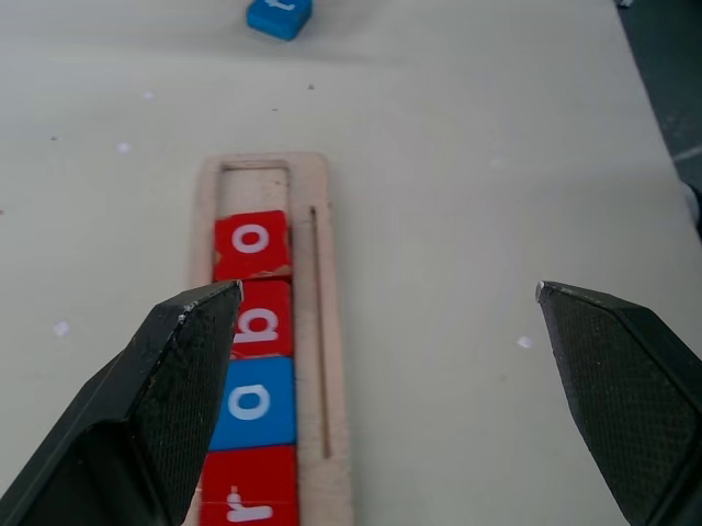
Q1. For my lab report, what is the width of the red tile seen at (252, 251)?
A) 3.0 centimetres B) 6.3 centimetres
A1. A) 3.0 centimetres

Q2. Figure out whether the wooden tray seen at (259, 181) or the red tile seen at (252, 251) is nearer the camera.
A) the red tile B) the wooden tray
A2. A) the red tile

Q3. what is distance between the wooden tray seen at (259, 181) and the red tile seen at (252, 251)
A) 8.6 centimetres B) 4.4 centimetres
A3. B) 4.4 centimetres

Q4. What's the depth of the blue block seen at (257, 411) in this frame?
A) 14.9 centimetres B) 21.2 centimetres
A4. A) 14.9 centimetres

